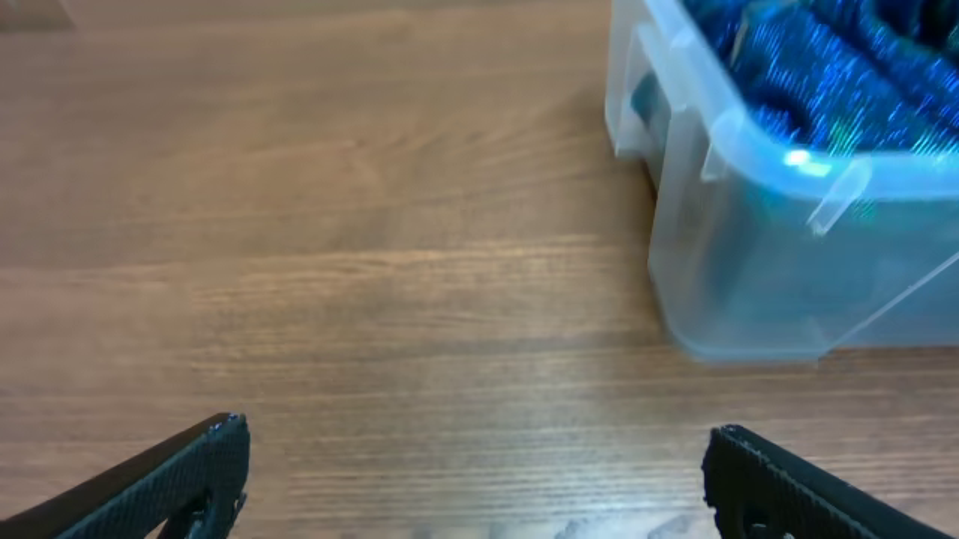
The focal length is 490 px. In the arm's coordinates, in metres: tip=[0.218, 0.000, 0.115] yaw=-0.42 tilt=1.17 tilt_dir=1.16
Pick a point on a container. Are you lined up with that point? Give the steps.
Container: at (803, 247)
Spot straight below the gripper: below the image
Gap right in the image ≈ 0.116 m
Gap up in the image ≈ 0.084 m
Image right, in the arm's axes = (cos(yaw), sin(yaw)) = (cos(-0.42), sin(-0.42)) = (0.913, -0.408)
Image up, in the arm's axes = (-sin(yaw), cos(yaw)) = (0.408, 0.913)
Move = gap right × image right + gap up × image up = 0.116 × (0.913, -0.408) + 0.084 × (0.408, 0.913) = (0.140, 0.029) m
Target = tip + move = (0.218, 0.000) + (0.140, 0.029) = (0.358, 0.029) m
Distance to move = √(0.140² + 0.029²) = 0.143 m
Lined up (within 0.02 m)? 0.143 ≥ 0.02, so no
